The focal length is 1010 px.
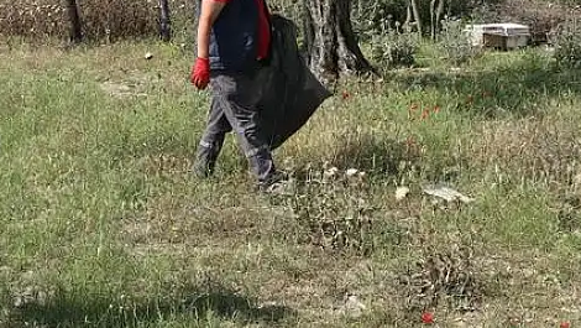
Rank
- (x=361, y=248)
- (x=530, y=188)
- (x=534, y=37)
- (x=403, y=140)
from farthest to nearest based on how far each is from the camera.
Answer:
(x=534, y=37) > (x=403, y=140) > (x=530, y=188) > (x=361, y=248)

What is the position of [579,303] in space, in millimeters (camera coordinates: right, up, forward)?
(1386, -665, 5016)

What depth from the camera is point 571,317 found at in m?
4.79

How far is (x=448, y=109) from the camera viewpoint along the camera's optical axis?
404 inches

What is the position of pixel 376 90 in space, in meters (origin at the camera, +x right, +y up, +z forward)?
(1.00, 0.85, 11.81)

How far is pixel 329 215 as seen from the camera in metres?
6.08

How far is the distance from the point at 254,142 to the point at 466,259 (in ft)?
6.81

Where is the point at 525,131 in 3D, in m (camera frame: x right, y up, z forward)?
(1.95, 0.27, 8.51)

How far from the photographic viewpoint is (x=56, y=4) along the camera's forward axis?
20.4 m

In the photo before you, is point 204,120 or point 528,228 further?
point 204,120

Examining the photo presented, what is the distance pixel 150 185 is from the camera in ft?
23.6

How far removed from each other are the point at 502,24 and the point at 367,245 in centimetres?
1504

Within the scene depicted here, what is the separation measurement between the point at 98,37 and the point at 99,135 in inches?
466

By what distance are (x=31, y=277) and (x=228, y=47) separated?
2.30 metres

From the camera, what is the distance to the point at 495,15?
2151 cm

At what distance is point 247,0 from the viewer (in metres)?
7.01

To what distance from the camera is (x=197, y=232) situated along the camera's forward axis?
20.3ft

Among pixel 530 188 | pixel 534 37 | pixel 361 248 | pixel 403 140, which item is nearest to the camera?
pixel 361 248

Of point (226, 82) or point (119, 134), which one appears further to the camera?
point (119, 134)

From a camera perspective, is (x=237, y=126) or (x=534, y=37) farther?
(x=534, y=37)

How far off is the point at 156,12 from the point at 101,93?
9.08 meters

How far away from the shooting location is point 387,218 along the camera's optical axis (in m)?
6.35

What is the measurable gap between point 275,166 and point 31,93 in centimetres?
572
